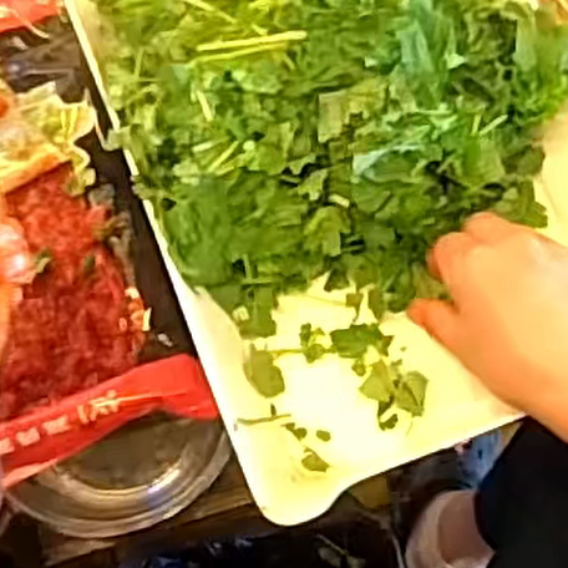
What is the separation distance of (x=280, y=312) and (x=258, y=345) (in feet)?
0.072

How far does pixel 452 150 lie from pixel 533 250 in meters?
0.101

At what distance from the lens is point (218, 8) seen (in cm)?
50.5

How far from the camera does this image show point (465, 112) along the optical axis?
1.602ft

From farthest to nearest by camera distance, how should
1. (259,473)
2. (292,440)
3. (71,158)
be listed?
(71,158), (292,440), (259,473)

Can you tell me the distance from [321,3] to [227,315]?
6.38 inches

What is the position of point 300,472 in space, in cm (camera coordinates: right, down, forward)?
(0.9, 9.6, 45.6)

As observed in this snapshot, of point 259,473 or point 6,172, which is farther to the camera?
point 6,172

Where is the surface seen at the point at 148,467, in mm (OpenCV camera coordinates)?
(-115, 158, 773)

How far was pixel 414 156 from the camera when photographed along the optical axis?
48.9 centimetres

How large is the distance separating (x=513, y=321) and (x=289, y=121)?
6.09 inches

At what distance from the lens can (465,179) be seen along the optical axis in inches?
19.75

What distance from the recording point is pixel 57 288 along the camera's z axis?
49.6 cm

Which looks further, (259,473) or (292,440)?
(292,440)

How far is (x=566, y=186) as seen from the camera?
503 millimetres

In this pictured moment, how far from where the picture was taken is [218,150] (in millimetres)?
478

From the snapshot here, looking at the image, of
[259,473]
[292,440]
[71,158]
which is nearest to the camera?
[259,473]

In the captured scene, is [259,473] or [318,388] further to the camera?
[318,388]

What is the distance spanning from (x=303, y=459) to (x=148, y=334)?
3.97 inches

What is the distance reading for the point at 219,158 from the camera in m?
0.475

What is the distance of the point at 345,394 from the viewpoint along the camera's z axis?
0.480m

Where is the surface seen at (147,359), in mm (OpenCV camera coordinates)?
(-68, 39, 463)

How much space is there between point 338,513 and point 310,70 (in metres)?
0.509
